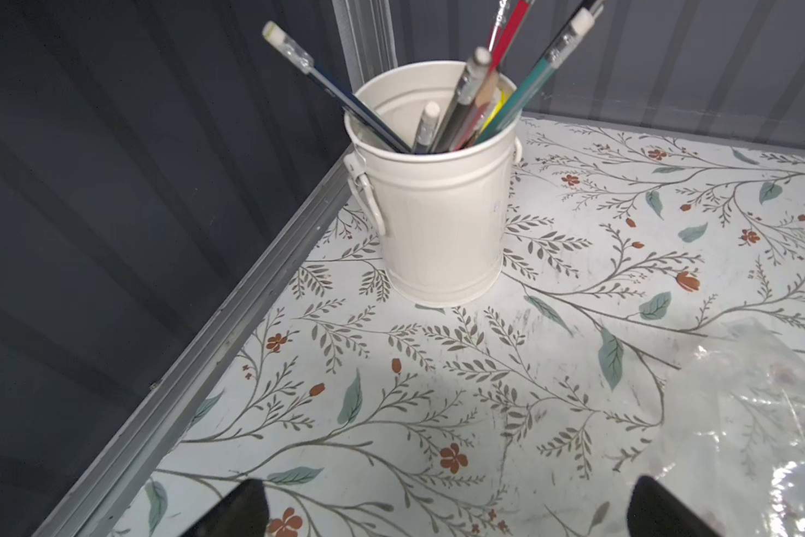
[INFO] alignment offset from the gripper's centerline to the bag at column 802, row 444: 19.2 centimeters to the right, 7.1 centimeters down.
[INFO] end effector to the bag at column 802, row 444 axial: 7.8 centimeters.
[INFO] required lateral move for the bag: Right.
